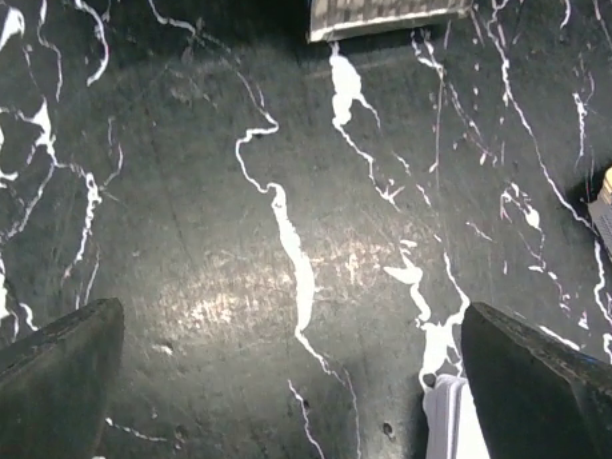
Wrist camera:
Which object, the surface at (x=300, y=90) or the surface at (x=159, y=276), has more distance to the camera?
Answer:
The surface at (x=300, y=90)
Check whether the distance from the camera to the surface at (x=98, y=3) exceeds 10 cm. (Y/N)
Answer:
Y
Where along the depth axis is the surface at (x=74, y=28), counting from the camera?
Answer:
18.8 cm
